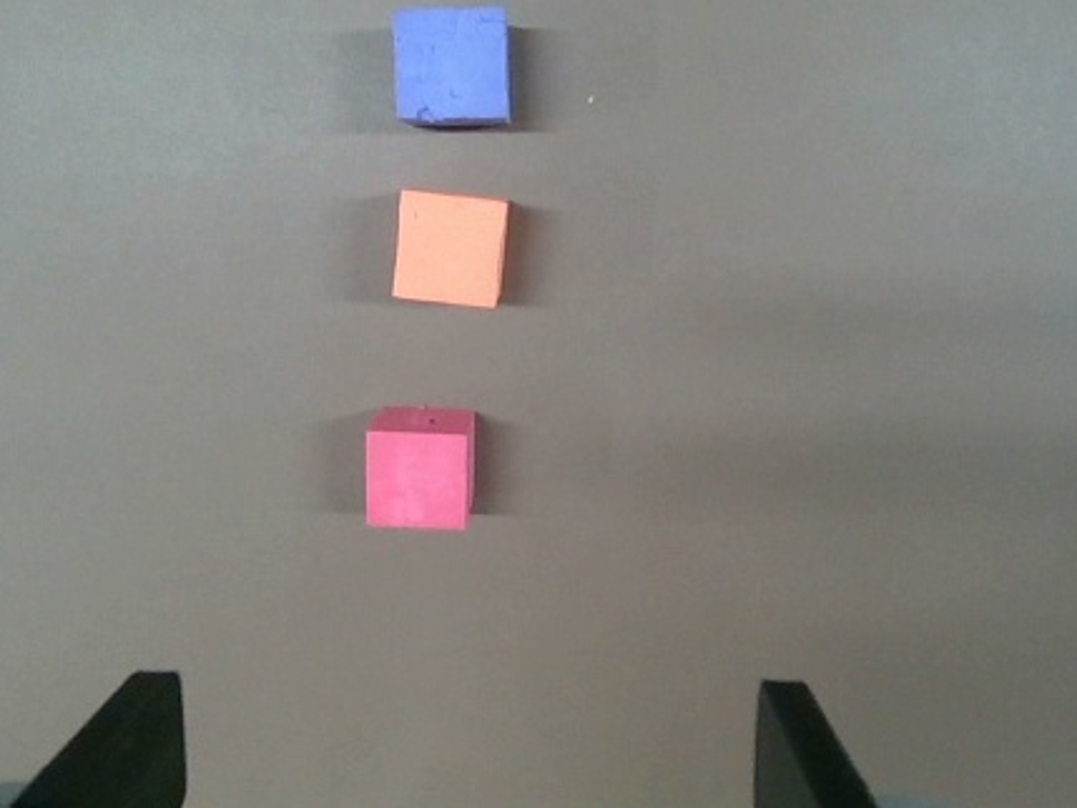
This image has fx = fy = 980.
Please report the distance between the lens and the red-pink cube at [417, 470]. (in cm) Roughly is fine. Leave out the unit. 57
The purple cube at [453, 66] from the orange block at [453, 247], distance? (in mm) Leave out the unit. 99
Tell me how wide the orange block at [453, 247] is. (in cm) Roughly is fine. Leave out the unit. 6
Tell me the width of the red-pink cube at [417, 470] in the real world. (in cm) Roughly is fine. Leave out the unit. 7
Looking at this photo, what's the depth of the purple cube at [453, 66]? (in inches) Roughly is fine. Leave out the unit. 21
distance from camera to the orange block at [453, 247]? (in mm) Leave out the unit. 548
